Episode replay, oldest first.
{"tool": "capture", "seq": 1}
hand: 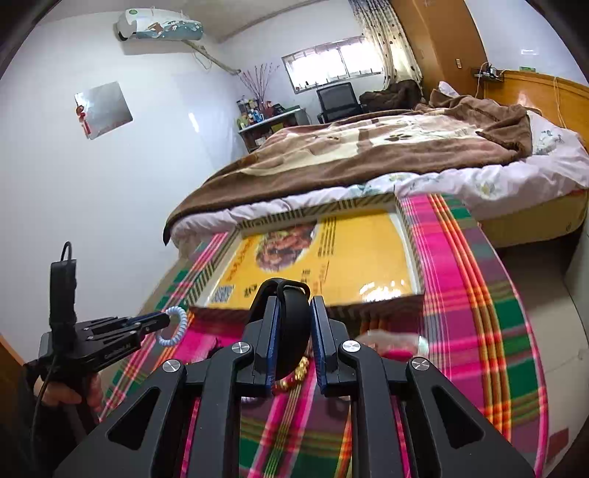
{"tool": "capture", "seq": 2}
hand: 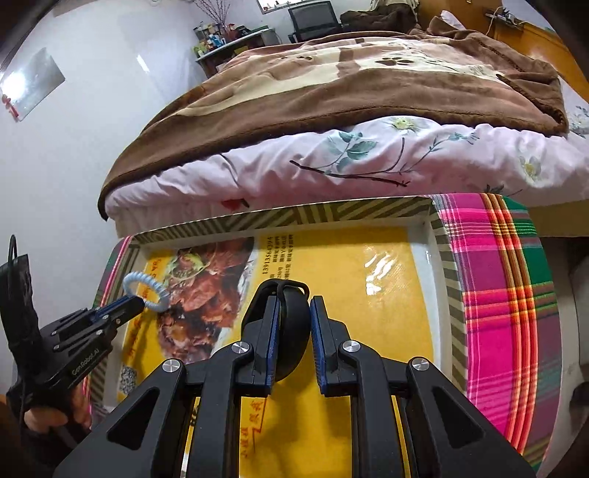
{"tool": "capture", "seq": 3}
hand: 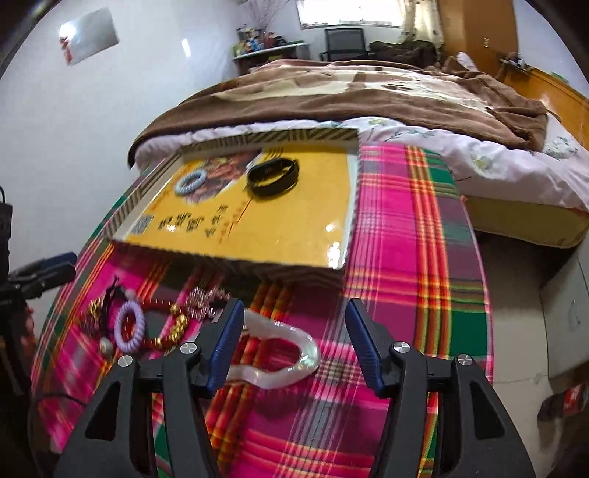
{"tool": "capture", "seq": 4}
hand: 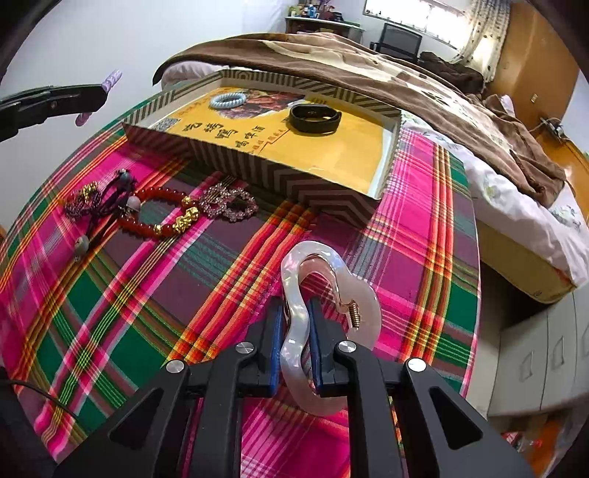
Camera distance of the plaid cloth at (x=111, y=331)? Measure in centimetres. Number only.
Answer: 11.3
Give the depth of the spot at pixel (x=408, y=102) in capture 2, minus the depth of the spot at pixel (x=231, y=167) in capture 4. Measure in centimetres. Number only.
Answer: 16.4
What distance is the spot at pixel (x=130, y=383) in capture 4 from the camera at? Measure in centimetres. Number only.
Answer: 9.7
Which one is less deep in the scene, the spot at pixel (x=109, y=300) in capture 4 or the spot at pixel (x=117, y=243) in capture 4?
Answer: spot at pixel (x=109, y=300) in capture 4
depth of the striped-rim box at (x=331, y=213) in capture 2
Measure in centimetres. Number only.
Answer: 17.0
